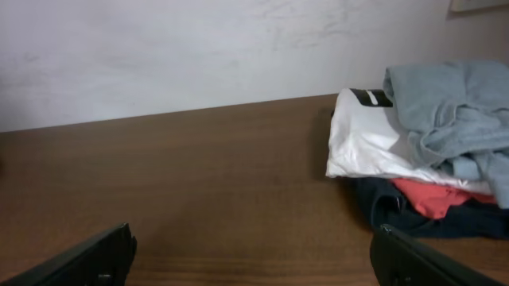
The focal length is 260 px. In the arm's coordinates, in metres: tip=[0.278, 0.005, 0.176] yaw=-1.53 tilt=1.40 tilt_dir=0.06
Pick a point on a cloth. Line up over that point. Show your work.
Cloth: at (368, 145)
Going straight down, the gripper lands: below the image
Gap right in the image ≈ 0.121 m
Gap up in the image ≈ 0.193 m
Image right, in the arm's axes = (cos(yaw), sin(yaw)) = (cos(-1.53), sin(-1.53)) = (0.041, -0.999)
Image up, in the arm's axes = (-sin(yaw), cos(yaw)) = (0.999, 0.041)
Move = gap right × image right + gap up × image up = 0.121 × (0.041, -0.999) + 0.193 × (0.999, 0.041) = (0.198, -0.113) m
New position = tip + move = (0.278, 0.005) + (0.198, -0.113) = (0.476, -0.108) m
Distance to move = √(0.198² + (-0.113)²) = 0.228 m
Lined up already (within 0.02 m)? 0.228 ≥ 0.02, so no
